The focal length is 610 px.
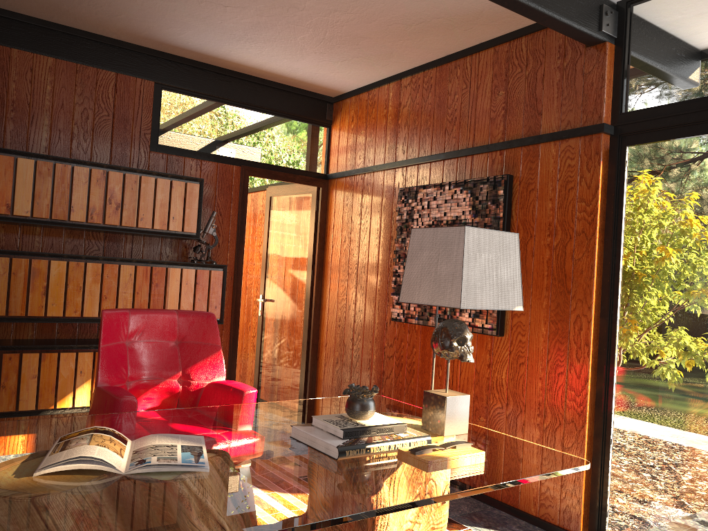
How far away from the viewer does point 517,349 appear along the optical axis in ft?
10.6

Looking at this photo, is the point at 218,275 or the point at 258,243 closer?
the point at 218,275

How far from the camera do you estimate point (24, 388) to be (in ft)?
10.9

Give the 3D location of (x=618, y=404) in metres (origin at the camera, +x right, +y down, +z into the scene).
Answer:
(1.22, 0.64, 2.83)

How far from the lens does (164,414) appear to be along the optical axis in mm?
2216

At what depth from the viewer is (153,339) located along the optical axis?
3.00 metres

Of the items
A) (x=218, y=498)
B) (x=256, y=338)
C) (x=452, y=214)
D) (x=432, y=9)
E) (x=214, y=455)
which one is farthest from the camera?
(x=256, y=338)

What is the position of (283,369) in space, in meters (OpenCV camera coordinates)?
(-0.57, 0.85, 5.01)

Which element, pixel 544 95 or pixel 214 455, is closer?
pixel 214 455

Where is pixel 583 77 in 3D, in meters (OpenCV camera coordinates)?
(1.12, -0.92, 3.00)

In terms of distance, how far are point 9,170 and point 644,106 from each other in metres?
3.22

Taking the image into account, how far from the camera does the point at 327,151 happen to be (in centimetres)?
483

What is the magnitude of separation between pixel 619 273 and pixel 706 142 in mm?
669

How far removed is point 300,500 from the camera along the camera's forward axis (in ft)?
4.78

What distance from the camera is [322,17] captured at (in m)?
3.34

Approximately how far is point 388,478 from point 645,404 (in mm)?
1614

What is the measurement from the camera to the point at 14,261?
330cm

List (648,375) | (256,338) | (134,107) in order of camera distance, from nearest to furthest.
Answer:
(648,375), (134,107), (256,338)

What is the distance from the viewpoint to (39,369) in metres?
3.40

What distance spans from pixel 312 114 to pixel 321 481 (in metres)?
3.58

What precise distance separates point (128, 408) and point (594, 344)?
209cm

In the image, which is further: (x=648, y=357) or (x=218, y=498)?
(x=648, y=357)

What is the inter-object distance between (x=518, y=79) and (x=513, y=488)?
7.13 feet
